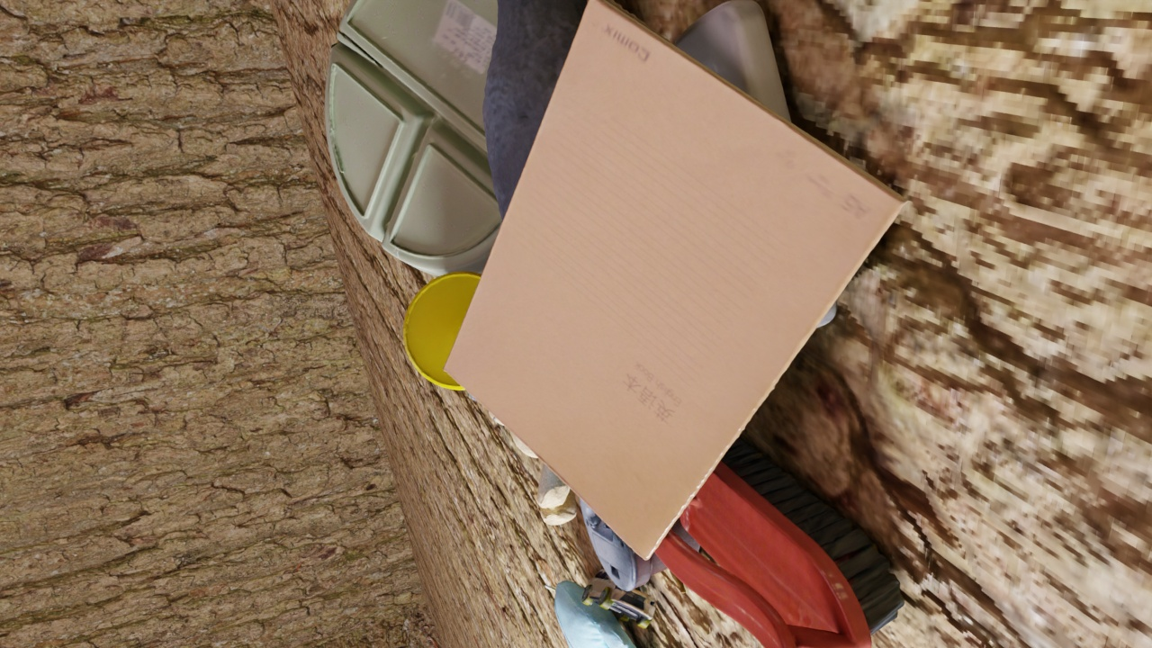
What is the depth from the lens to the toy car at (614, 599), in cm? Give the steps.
Edges: (587, 585), (653, 618)
Actual size parallel to the image plane ≈ 5.9 cm
Apparent size = √((653 - 587)² + (618 - 585)²) = 74 px
Focal length ≈ 830 px
Distance from the camera = focal length × actual size / apparent size = 830 × 5.9 / 74 = 66.2 cm
